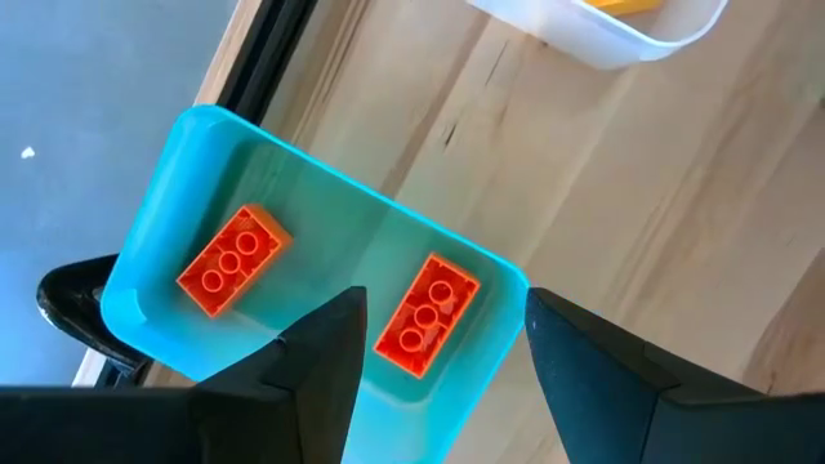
What is the separation between the fingertips and the teal bin at (181, 258)?
=> 8.1in
